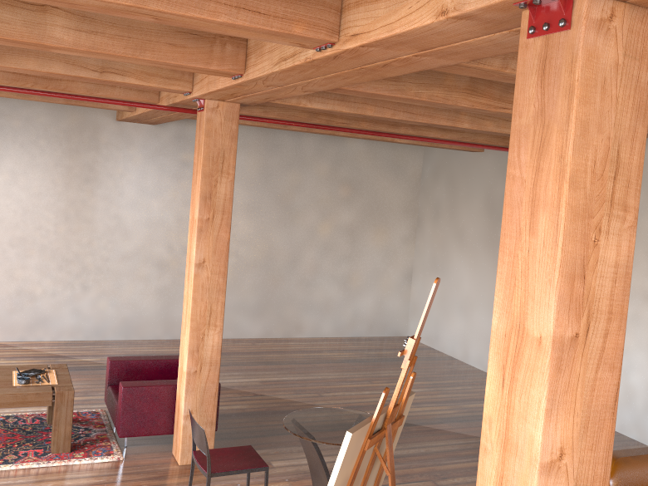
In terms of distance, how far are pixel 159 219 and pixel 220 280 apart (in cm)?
469

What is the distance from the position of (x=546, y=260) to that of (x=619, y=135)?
43 cm

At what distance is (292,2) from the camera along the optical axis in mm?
3215

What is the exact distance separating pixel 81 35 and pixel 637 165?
10.8ft

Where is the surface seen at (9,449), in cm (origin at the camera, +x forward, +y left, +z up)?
(637, 265, -173)

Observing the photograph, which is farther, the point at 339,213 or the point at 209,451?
the point at 339,213

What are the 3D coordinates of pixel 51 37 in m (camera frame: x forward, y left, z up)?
(4.21, 1.54, 1.16)

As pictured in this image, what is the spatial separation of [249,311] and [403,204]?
3.10 meters

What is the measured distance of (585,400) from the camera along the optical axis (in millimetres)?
2181

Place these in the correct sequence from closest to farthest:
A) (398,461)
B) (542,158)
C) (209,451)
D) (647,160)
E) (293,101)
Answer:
(542,158) < (209,451) < (293,101) < (398,461) < (647,160)

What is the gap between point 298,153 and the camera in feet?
37.4

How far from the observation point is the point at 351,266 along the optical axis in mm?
11939

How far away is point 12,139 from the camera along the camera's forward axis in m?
9.83

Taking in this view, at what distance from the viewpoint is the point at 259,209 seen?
36.9ft

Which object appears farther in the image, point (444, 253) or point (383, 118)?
point (444, 253)

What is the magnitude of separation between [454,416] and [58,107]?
6.52 m

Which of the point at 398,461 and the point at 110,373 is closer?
the point at 398,461

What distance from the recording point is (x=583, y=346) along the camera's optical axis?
7.08 ft

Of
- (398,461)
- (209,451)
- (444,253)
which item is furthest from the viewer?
(444,253)

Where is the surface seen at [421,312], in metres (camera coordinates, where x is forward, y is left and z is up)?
(12.08, -1.61, -1.15)

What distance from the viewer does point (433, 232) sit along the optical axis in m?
11.9

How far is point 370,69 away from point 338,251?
8.14 meters

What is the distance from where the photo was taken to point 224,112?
6.13 metres
